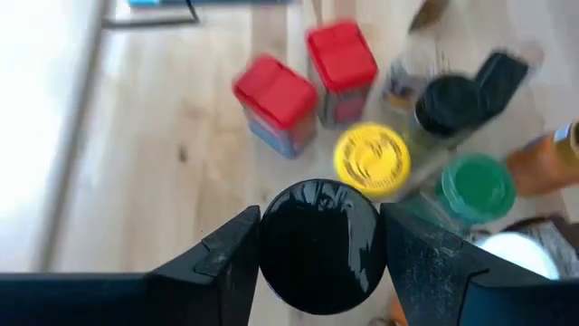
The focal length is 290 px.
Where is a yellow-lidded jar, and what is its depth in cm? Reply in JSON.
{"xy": [371, 153], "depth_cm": 19.2}
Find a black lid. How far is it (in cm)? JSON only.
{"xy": [450, 100], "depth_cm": 20.5}
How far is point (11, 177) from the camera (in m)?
0.321
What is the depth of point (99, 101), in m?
0.345
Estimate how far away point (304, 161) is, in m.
0.308
